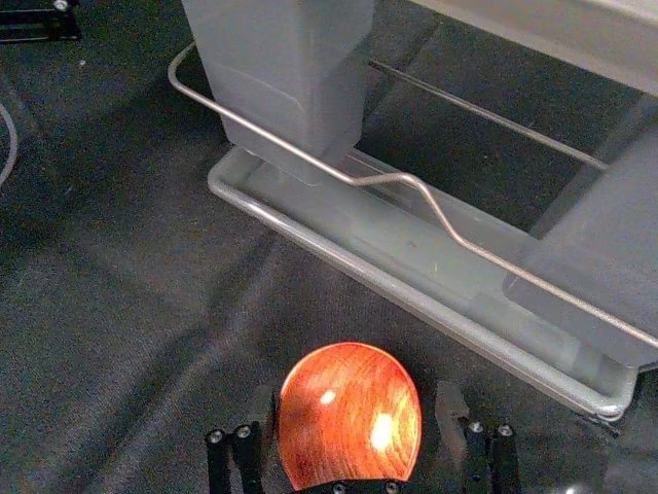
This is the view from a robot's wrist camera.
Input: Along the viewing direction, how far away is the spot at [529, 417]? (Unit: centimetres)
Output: 18.8 centimetres.
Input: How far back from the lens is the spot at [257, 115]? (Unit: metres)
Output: 0.173 metres.
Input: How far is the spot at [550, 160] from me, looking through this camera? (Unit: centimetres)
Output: 25.9 centimetres.
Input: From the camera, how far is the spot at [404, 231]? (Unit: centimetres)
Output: 22.6 centimetres.
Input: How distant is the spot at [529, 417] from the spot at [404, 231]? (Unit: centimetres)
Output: 11.0 centimetres.
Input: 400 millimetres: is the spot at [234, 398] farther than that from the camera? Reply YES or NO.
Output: NO.
